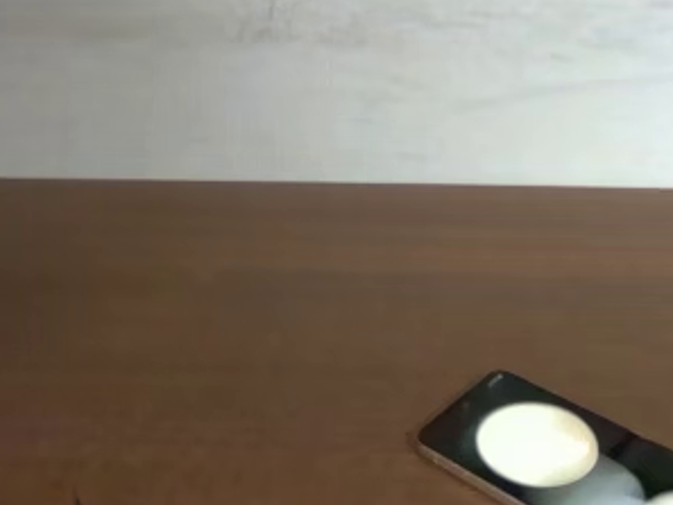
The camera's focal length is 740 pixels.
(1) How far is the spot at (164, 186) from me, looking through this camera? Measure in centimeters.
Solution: Estimated at 64.3 centimeters.
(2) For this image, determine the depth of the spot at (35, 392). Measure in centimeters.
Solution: 40.6 centimeters or so.
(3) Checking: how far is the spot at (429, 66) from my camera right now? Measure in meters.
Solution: Somewhere near 0.574 meters.
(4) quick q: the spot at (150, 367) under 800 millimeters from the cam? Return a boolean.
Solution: true
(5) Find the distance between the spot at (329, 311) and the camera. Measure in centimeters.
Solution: Around 45.4 centimeters.
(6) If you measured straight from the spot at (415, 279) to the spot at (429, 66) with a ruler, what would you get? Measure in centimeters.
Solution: It comes to 18.7 centimeters.
